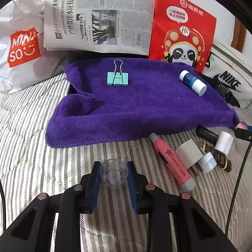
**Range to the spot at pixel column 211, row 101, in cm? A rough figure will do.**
~24 cm.

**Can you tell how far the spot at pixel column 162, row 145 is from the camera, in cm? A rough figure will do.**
~14 cm.

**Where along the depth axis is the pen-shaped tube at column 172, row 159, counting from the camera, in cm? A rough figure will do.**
~13 cm.

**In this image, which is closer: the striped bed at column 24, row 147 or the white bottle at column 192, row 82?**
The striped bed.

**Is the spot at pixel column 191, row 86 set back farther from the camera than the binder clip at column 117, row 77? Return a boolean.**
True

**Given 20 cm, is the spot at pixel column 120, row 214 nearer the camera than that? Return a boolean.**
True

